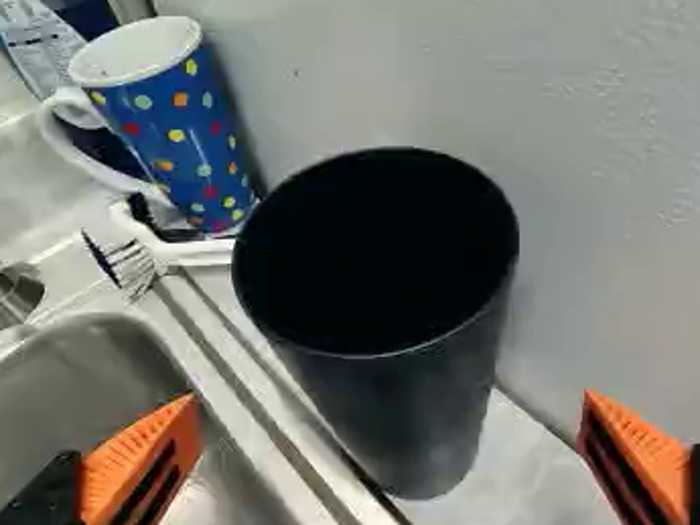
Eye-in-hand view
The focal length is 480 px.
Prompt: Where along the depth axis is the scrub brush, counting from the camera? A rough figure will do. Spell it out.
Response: thirty-seven centimetres

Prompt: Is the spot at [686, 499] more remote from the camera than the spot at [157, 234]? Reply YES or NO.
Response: NO

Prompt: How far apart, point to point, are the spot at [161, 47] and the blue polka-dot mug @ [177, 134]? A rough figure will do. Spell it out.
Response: six centimetres

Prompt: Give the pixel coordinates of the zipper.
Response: not found

